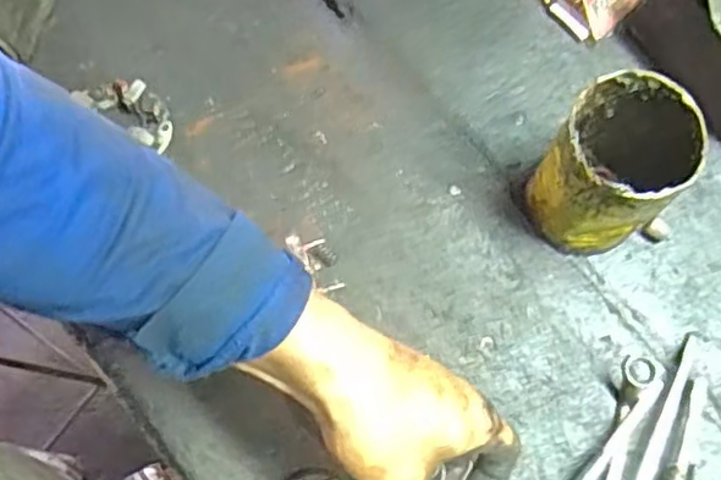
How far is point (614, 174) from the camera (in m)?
0.432
